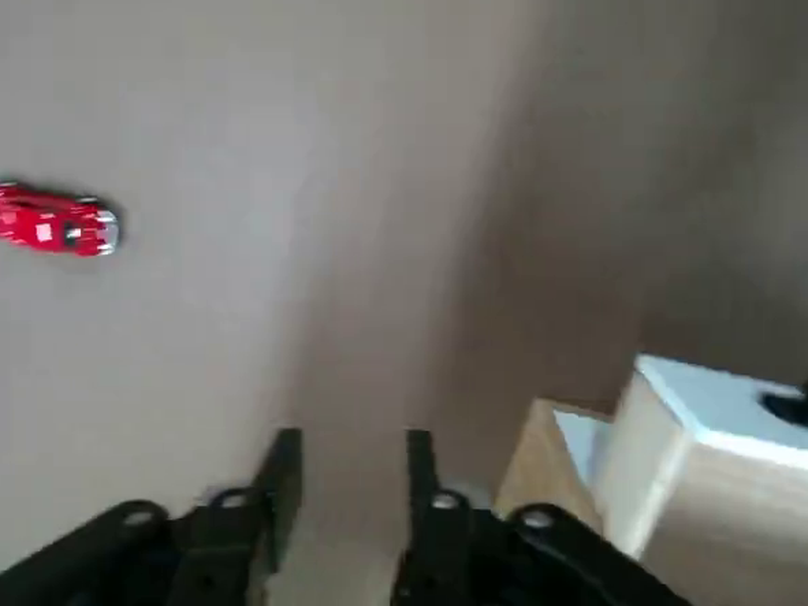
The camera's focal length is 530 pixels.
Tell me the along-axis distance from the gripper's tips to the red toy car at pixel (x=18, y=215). That'd be 26.5 centimeters.
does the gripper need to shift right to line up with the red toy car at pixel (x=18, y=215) no
